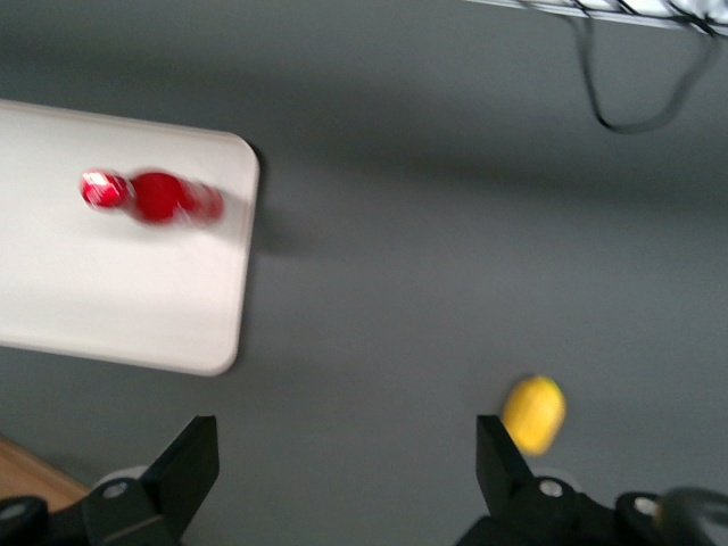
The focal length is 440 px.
Q1. Distance of the spot at 379,208 from the lens? Report lengths in metres. Reply in plain English.
A1. The spot at 379,208 is at a depth of 0.487 m.

Q2. What is the depth value of the tray at 115,296? Report lengths in metres. Reply in plain English.
A2. The tray at 115,296 appears at a camera distance of 0.490 m.

Q3. Let me know the depth of the spot at 55,287. Report lengths in metres. Reply in plain English.
A3. The z-distance from the camera to the spot at 55,287 is 0.488 m.

Q4. What's the distance to the spot at 470,71 from the camera position? Report lengths in metres. Reply in plain English.
A4. From the lens, the spot at 470,71 is about 0.477 m away.

Q5. the camera and the spot at 705,105 more than 0.3 m apart? Return a boolean.
A5. true

Q6. What is the depth value of the spot at 49,21? Report lengths in metres. Reply in plain English.
A6. The distance from the camera to the spot at 49,21 is 0.469 m.

